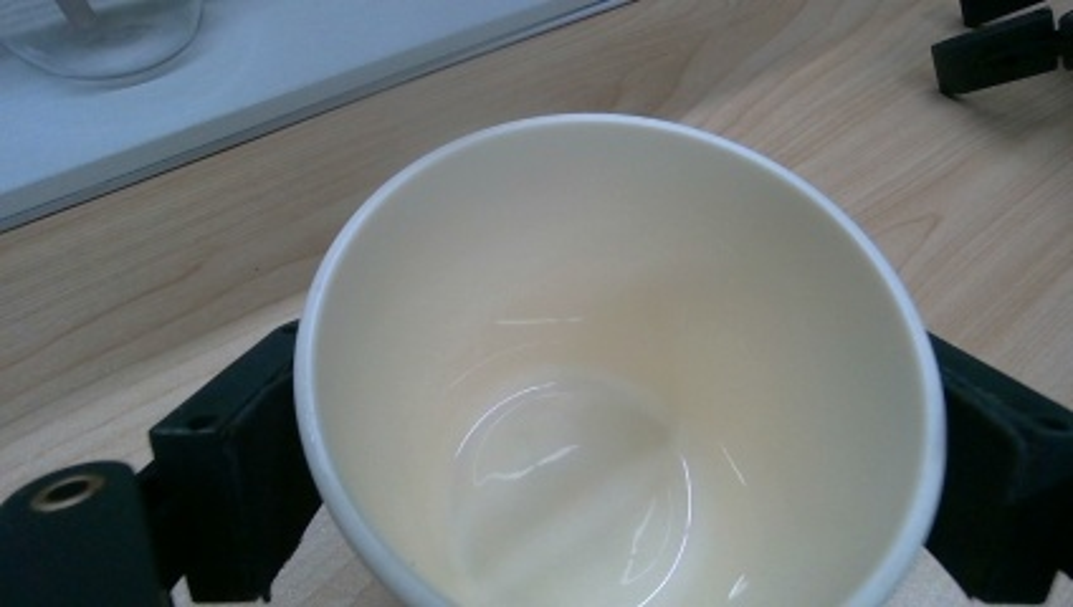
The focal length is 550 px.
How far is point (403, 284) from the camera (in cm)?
8.6
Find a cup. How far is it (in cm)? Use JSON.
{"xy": [608, 367], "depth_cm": 12.5}
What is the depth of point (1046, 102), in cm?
25.1
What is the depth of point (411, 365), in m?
0.093
